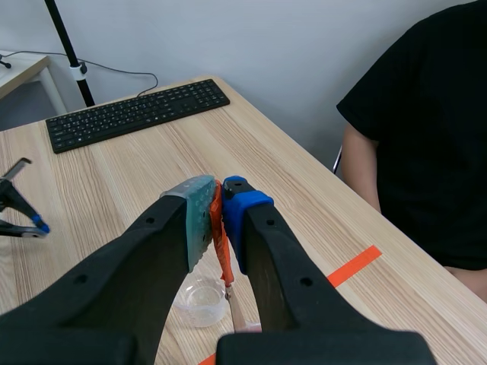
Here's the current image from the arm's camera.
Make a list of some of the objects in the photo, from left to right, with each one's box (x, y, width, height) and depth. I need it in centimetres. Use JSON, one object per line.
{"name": "black keyboard", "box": [46, 79, 184, 75], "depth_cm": 66.2}
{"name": "clear plastic cup", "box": [173, 273, 54, 54], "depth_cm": 42.7}
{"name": "orange tape strip", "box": [199, 246, 182, 119], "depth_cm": 47.5}

